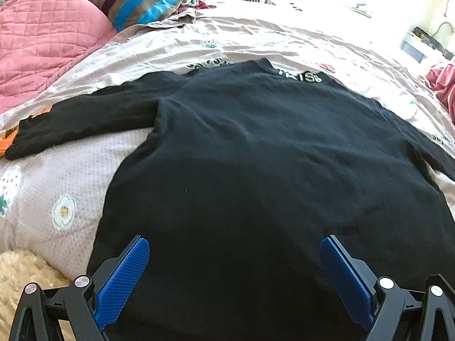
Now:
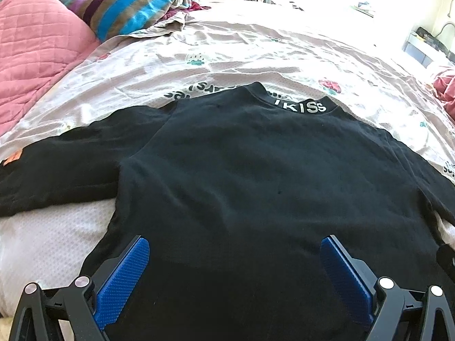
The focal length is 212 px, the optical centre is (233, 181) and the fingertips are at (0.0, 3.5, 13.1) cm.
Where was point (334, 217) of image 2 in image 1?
[331, 144]
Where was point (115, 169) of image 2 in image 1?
[153, 104]
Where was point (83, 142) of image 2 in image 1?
[117, 94]
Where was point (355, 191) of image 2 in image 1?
[348, 134]
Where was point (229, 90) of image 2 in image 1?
[240, 62]
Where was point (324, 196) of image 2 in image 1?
[322, 132]
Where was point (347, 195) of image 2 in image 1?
[342, 135]
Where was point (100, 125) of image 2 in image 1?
[132, 83]
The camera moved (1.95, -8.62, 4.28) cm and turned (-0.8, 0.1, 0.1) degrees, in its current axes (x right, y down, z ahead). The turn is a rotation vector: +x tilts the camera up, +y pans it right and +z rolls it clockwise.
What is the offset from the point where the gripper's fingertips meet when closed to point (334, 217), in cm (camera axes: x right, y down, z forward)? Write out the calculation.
Same point in image 1: (331, 144)
Lens distortion: too large to triangulate
Depth ~ 19.9 cm
Right of the camera ~ 10.5 cm
Down from the camera ~ 3.8 cm
Offset = (right, down, depth) - fingertips = (10.5, 3.8, 19.9) - (0.0, 3.5, 13.1) = (10.5, 0.3, 6.8) cm
If I closed now, would that point be between the fingertips? no
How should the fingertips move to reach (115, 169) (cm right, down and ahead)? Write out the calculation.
Same point in image 1: (153, 104)
Lens distortion: too large to triangulate
Depth ~ 19.3 cm
Right of the camera ~ -12.2 cm
Down from the camera ~ -1.2 cm
Offset = (right, down, depth) - fingertips = (-12.2, -1.2, 19.3) - (0.0, 3.5, 13.1) = (-12.2, -4.7, 6.2) cm
If I closed now, would that point be between the fingertips? no
